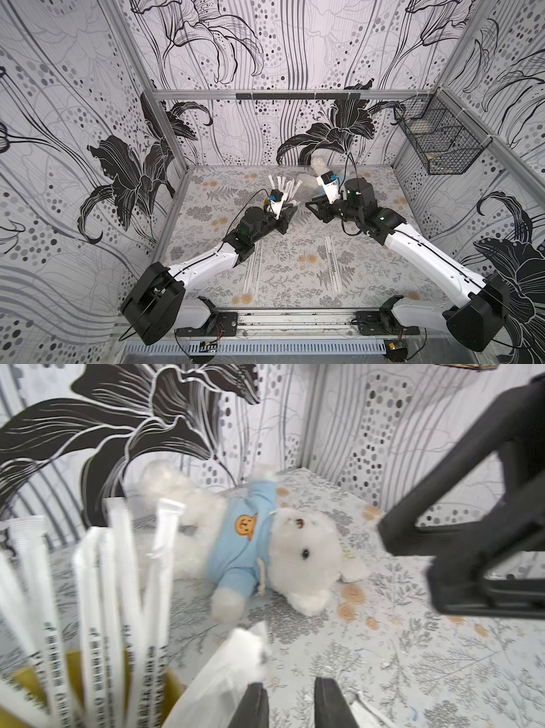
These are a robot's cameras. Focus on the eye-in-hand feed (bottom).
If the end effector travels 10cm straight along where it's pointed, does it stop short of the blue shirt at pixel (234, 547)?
Yes.
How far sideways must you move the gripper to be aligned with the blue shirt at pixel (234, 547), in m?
left: 0.071
